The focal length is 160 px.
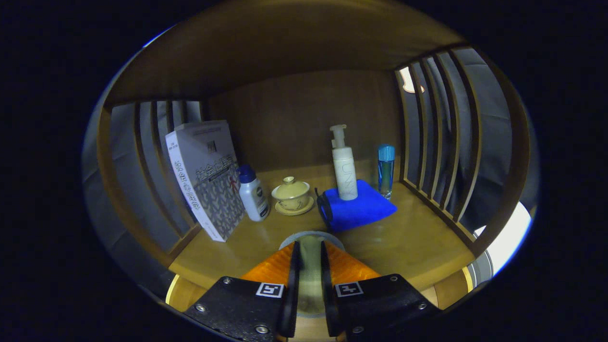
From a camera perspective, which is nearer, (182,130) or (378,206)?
(182,130)

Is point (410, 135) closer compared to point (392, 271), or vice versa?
point (392, 271)

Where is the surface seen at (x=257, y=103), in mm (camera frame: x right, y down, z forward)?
(-117, -196, 349)

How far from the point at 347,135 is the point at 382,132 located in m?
0.095

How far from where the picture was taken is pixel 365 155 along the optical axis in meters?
0.381

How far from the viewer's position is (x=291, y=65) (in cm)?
26.6

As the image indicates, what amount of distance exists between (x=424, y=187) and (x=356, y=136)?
0.218 metres

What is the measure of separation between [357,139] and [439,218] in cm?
28.6

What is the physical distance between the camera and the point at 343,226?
9.93 inches

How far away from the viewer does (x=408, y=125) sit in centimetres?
30.8

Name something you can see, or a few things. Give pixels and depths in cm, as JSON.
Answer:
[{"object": "folded blue cloth", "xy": [359, 208], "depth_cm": 28.0}, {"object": "saucer", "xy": [296, 213], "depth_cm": 31.1}, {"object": "wooden countertop", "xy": [409, 242], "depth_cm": 18.3}, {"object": "white pump bottle", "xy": [344, 173], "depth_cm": 31.3}, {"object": "blue cap", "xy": [246, 174], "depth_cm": 28.4}, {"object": "slim blue bottle", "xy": [386, 170], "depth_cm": 29.3}]

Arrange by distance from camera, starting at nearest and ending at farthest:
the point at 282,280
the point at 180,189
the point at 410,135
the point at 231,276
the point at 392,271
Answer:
the point at 282,280, the point at 392,271, the point at 231,276, the point at 180,189, the point at 410,135

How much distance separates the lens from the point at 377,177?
0.396 m

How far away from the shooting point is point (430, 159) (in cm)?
24.5

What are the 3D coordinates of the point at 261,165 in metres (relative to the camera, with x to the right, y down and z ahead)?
(-0.115, -0.016, 0.410)

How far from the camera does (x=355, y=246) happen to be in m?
0.209

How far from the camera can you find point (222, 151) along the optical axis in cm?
29.6

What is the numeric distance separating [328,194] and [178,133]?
1.103 ft
